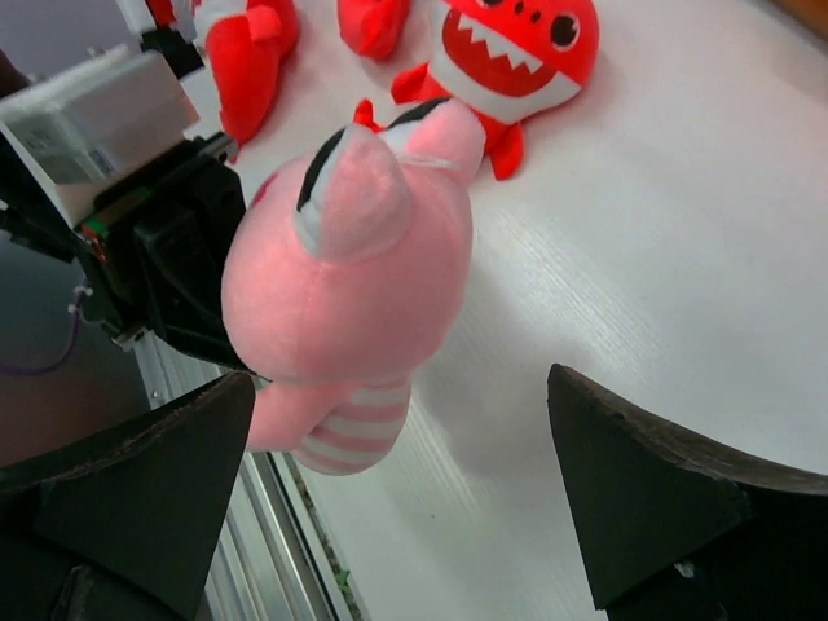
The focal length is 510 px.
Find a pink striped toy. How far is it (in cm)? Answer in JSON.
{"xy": [346, 271], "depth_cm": 16.5}
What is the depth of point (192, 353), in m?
0.265
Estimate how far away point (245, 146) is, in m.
0.572
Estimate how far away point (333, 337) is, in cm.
17.3
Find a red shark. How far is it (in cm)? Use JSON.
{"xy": [512, 58], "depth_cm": 35.5}
